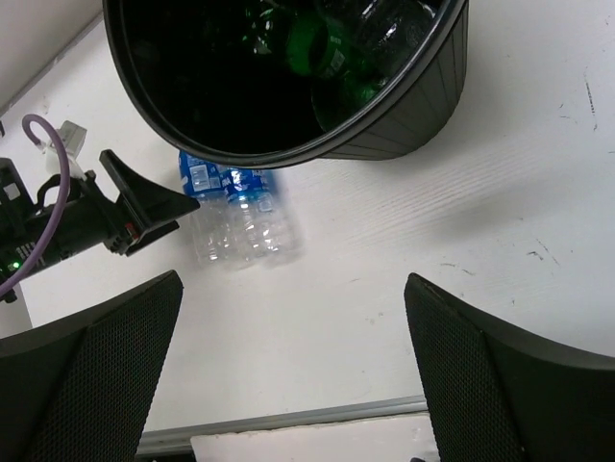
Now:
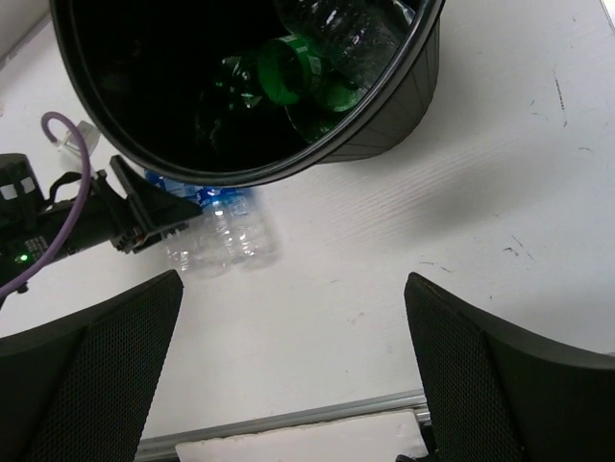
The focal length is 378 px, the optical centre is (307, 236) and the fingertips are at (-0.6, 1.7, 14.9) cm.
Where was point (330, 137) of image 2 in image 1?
[348, 124]
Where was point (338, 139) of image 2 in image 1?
[357, 126]
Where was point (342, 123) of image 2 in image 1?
[363, 110]
